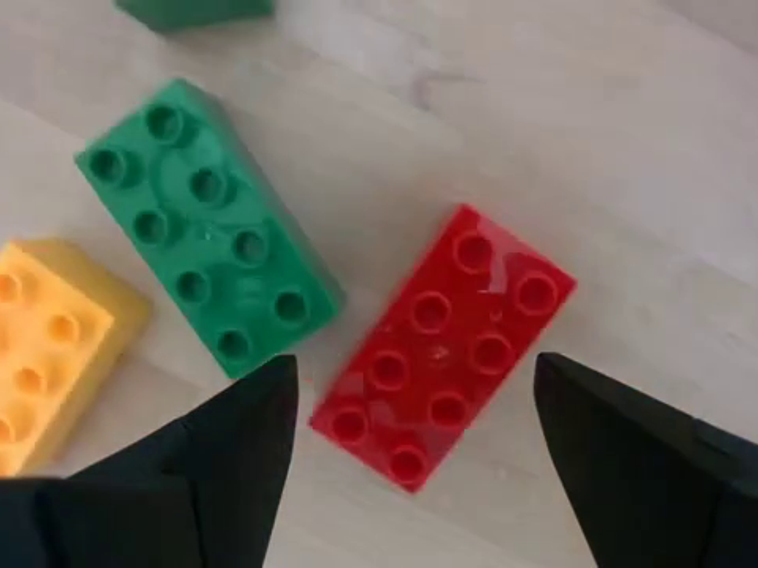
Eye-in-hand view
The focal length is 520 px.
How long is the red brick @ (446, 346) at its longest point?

0.061 metres

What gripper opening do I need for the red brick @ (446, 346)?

0.030 metres

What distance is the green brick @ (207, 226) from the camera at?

0.112 metres

